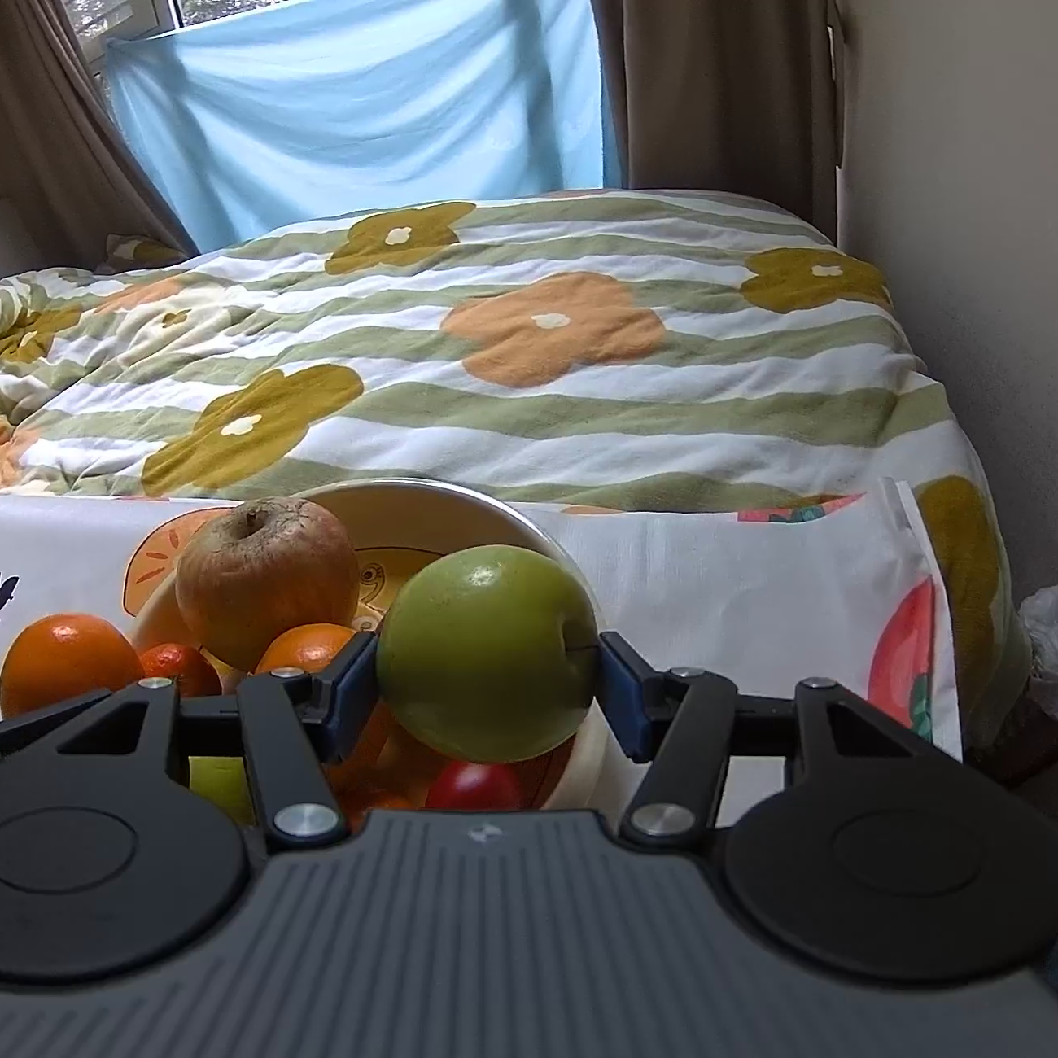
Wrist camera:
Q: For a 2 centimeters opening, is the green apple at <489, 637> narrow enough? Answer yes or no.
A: no
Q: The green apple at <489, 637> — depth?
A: 11.4 centimeters
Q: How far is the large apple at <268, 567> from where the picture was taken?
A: 19.9 centimeters
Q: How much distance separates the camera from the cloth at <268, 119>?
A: 126.1 centimeters
